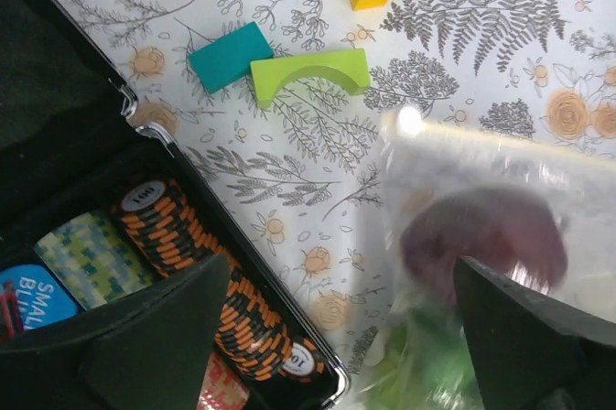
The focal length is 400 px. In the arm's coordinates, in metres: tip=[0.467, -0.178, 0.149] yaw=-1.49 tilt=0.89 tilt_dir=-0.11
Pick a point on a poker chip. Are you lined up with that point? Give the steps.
Poker chip: at (304, 367)
Going straight down, the gripper lands at: (298, 241)
Offset right in the image ≈ 0.002 m
Offset up in the image ≈ -0.083 m
Image right, in the arm's axes = (cos(yaw), sin(yaw)) = (cos(-1.49), sin(-1.49)) = (0.081, -0.997)
Image up, in the arm's axes = (-sin(yaw), cos(yaw)) = (0.997, 0.081)
Move = offset right × image right + offset up × image up = 0.002 × (0.081, -0.997) + (-0.083) × (0.997, 0.081) = (-0.083, -0.009) m
Goal = tip + move = (0.467, -0.178) + (-0.083, -0.009) = (0.384, -0.187) m
Length of the move = √((-0.083)² + (-0.009)²) = 0.083 m
Lined up (within 0.02 m)? 0.083 ≥ 0.02, so no
